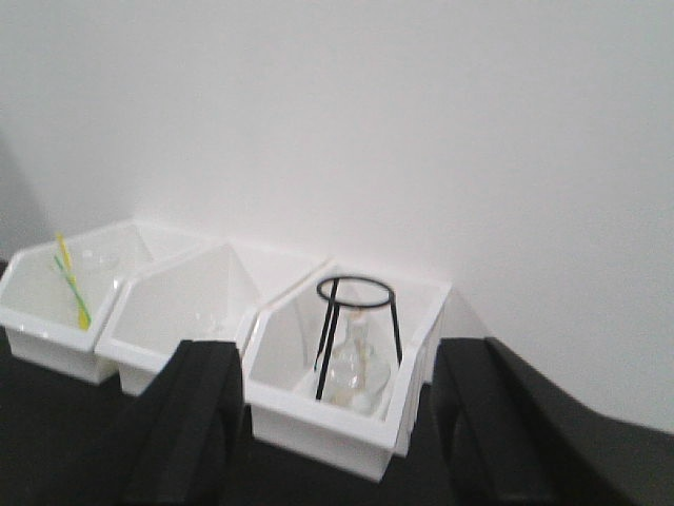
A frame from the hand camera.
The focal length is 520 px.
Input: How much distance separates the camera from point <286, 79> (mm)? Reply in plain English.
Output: Point <286, 79> sits 633 mm from the camera.
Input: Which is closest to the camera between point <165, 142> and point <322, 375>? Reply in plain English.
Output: Of point <165, 142> and point <322, 375>, the one in front from the camera's view is point <322, 375>.
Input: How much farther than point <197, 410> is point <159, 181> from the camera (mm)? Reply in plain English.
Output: Point <159, 181> is farther from the camera than point <197, 410> by 650 mm.
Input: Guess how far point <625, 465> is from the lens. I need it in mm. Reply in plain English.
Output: Point <625, 465> lies at roughly 67 mm from the camera.
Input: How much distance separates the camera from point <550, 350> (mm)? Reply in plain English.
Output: The photo places point <550, 350> at a depth of 591 mm.
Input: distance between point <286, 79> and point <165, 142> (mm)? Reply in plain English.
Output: The straight-line distance between point <286, 79> and point <165, 142> is 203 mm.
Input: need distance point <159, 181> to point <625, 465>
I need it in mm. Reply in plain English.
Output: As the crow flies, point <159, 181> to point <625, 465> is 736 mm.
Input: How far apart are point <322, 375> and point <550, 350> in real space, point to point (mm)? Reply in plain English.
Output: A straight line from point <322, 375> to point <550, 350> would be 271 mm long.
